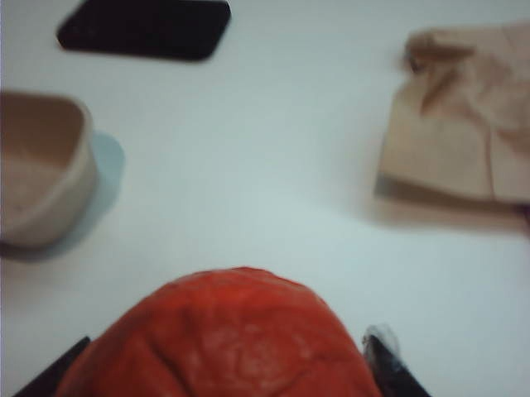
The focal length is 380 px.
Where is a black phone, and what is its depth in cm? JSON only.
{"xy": [183, 29], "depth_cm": 36.0}
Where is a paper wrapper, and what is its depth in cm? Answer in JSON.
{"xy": [457, 141], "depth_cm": 23.4}
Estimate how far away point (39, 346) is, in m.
0.223
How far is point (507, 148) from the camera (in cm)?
23.7
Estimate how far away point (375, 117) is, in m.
0.296
